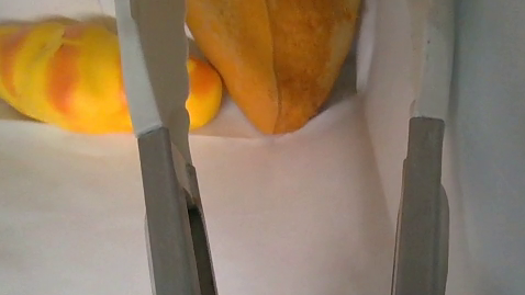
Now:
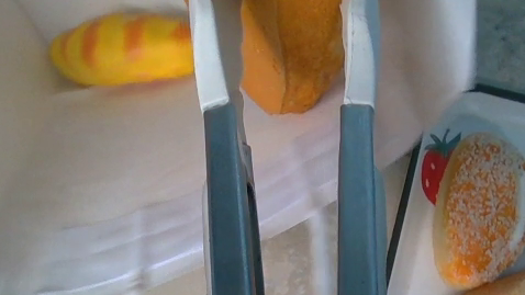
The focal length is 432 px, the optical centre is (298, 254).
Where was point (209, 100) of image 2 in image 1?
moved
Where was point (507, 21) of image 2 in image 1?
out of view
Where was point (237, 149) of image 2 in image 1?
moved
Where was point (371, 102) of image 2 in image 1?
moved
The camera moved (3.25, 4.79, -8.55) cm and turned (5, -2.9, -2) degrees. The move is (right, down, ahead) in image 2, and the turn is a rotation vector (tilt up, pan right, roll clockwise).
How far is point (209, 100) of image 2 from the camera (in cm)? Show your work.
In image 1: it moved, so can't triangulate
Estimated depth ≈ 9.8 cm
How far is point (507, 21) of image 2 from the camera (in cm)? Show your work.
In image 1: out of view, so can't triangulate
Estimated depth ≈ 34.9 cm
